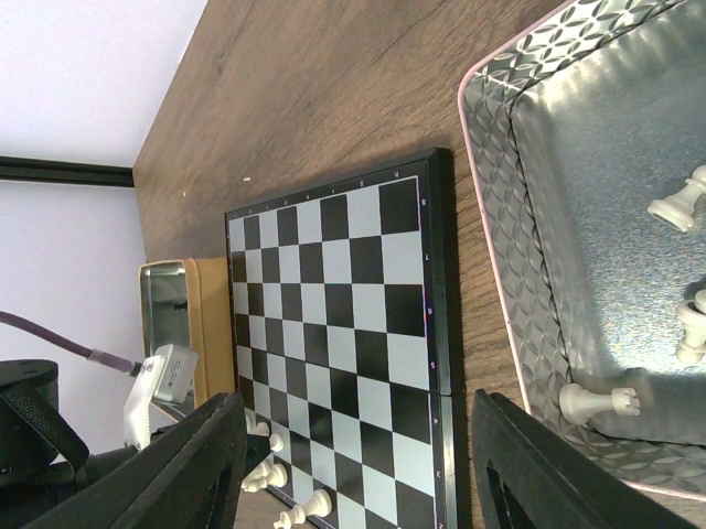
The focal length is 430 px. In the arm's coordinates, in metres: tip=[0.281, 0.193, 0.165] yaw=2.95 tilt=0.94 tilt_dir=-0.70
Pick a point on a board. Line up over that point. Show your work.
Board: pixel (344, 263)
Where the gripper would land: (614, 336)
Error right in the image ≈ -0.169 m
Error up in the image ≈ 0.028 m
Image right, in the arm's axes = (cos(yaw), sin(yaw)) = (cos(2.95), sin(2.95)) = (-0.982, 0.190)
Image up, in the arm's axes = (-sin(yaw), cos(yaw)) = (-0.190, -0.982)
Move = error right * image right + error up * image up = -0.169 * (-0.982, 0.190) + 0.028 * (-0.190, -0.982) = (0.161, -0.060) m
Target = tip + move = (0.281, 0.193) + (0.161, -0.060) = (0.442, 0.133) m
Distance to move = sqrt(0.161^2 + (-0.060)^2) = 0.172 m
Lined up before the move (within 0.02 m)? 0.172 >= 0.02, so no
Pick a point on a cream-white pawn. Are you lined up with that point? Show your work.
Cream-white pawn: pixel (278, 478)
Where the gripper would land: (614, 336)
Error right in the image ≈ -0.258 m
Error up in the image ≈ -0.164 m
Image right, in the arm's axes = (cos(yaw), sin(yaw)) = (cos(2.95), sin(2.95)) = (-0.982, 0.190)
Image up, in the arm's axes = (-sin(yaw), cos(yaw)) = (-0.190, -0.982)
Move = error right * image right + error up * image up = -0.258 * (-0.982, 0.190) + (-0.164) * (-0.190, -0.982) = (0.285, 0.112) m
Target = tip + move = (0.281, 0.193) + (0.285, 0.112) = (0.566, 0.305) m
Distance to move = sqrt(0.285^2 + 0.112^2) = 0.306 m
Lined up (within 0.02 m)? 0.306 >= 0.02, so no
